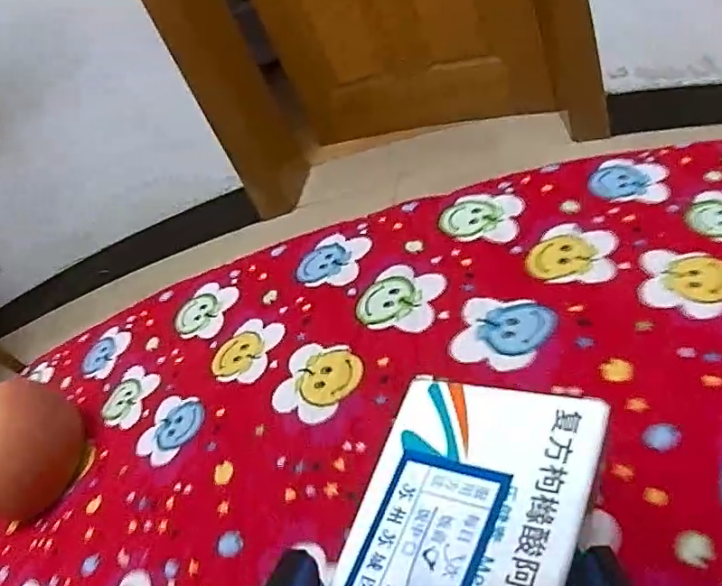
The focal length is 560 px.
(1) Which one is deeper in the image, point 311,254 or point 129,148?
Solution: Point 129,148
(2) For the log: distance between point 231,20 and point 674,308 (feet)?
Solution: 5.1 feet
(3) What's farther from the viewpoint: point 376,111 or point 263,280?
Solution: Point 376,111
(4) Tell me the distance between the camera and point 316,32. (in feet)
Solution: 5.1 feet
(5) how far away is point 674,308 from the camera in this shot
(in feet)
Solution: 0.6 feet
(6) Camera-to-point 231,20 range (feet)?
Solution: 4.6 feet
